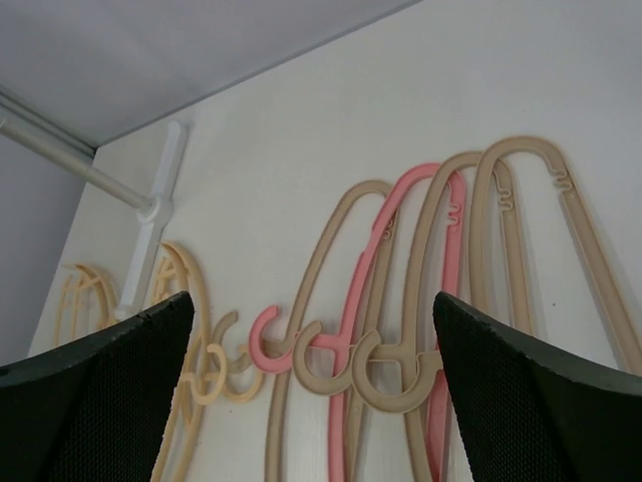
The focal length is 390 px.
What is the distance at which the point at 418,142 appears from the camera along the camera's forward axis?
1.515 ft

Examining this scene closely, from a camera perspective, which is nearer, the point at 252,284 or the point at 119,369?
the point at 119,369

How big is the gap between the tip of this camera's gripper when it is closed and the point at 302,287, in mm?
319

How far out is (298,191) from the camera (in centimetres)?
53.0

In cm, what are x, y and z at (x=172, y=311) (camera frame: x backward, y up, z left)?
(-12.7, -2.2, 4.8)

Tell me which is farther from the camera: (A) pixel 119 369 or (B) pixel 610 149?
(B) pixel 610 149

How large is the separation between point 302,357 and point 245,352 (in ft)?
0.31

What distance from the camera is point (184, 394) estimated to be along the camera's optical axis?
0.49m

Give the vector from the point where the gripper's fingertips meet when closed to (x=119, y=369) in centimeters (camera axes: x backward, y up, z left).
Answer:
(5.6, -1.0, 4.4)

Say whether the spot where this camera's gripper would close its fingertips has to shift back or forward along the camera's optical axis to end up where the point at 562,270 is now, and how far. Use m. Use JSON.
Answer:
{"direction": "forward", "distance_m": 0.186}

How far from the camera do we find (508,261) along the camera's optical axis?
358mm

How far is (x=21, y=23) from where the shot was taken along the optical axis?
25.98 inches

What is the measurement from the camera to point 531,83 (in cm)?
41.6

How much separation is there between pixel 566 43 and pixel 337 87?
28.6cm

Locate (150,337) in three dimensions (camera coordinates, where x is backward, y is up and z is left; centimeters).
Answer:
(-11.0, -2.6, 4.8)

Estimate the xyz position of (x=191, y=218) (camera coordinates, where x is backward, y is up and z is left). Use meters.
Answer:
(-0.628, 0.041, 0.208)

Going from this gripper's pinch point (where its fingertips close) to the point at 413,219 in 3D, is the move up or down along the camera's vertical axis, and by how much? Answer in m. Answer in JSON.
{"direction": "up", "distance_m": 0.047}

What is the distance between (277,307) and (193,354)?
14.2 centimetres

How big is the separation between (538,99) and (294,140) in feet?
1.03

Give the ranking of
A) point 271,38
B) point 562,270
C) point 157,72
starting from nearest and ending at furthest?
point 562,270 → point 271,38 → point 157,72

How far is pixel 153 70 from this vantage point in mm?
733

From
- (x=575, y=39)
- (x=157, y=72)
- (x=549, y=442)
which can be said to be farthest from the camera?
(x=157, y=72)

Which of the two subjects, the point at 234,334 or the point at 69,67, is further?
the point at 69,67

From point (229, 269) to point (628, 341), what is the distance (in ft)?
1.44

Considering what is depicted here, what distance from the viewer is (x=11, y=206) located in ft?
2.62

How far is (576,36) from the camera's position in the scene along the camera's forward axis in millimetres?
410

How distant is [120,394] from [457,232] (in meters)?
0.35
